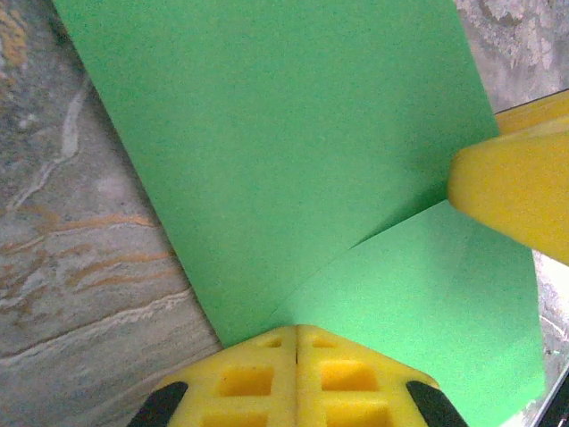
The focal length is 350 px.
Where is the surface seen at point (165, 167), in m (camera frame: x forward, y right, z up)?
(0.065, -0.022, 0.009)

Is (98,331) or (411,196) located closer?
(98,331)

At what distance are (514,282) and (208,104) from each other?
0.14m

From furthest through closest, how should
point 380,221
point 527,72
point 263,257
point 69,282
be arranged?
point 527,72 → point 380,221 → point 263,257 → point 69,282

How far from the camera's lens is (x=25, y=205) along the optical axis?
56 mm

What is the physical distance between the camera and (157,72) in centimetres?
6.1

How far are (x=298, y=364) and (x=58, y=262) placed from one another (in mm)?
48

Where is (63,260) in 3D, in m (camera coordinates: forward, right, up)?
(0.060, -0.038, -0.008)

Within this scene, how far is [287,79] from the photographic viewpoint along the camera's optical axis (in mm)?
77

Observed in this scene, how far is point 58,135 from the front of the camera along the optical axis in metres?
0.06

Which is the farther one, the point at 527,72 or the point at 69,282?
the point at 527,72

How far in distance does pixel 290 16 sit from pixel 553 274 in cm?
24.4

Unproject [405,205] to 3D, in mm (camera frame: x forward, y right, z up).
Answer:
(107, 37, 2)

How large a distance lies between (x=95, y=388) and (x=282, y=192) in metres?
0.05

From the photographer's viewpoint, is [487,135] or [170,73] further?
[487,135]

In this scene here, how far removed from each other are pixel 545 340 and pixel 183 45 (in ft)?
0.96

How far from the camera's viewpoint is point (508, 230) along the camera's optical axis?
0.08 m

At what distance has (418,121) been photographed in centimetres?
10.4

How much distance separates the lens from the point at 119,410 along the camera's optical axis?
70mm

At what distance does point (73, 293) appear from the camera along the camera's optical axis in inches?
2.43

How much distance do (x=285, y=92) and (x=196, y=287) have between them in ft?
0.15

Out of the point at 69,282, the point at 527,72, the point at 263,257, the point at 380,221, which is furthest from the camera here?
the point at 527,72

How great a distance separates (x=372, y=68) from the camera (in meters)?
0.09
